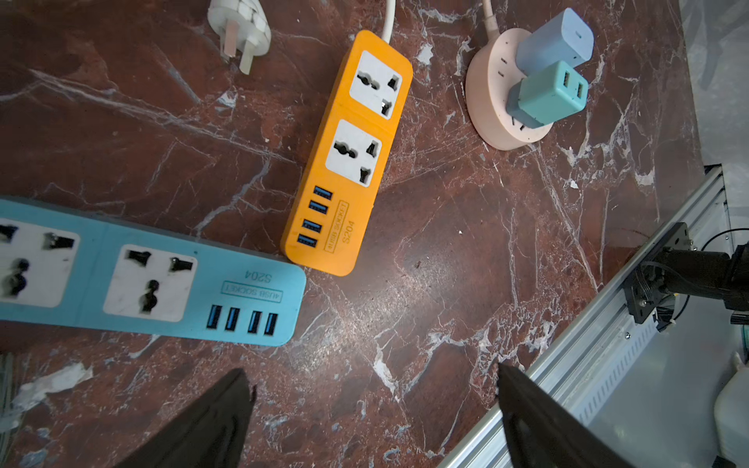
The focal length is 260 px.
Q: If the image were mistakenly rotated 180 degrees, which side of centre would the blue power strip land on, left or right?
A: right
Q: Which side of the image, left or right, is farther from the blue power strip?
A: right
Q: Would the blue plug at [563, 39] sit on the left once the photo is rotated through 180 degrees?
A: yes
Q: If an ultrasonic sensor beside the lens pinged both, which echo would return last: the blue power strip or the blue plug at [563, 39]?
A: the blue plug
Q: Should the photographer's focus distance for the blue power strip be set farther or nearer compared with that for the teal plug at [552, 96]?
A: nearer
